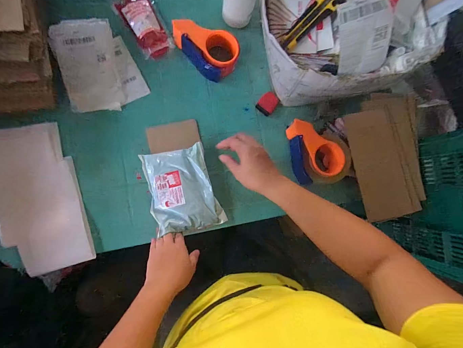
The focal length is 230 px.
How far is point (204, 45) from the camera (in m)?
0.524
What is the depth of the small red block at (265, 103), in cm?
57.5
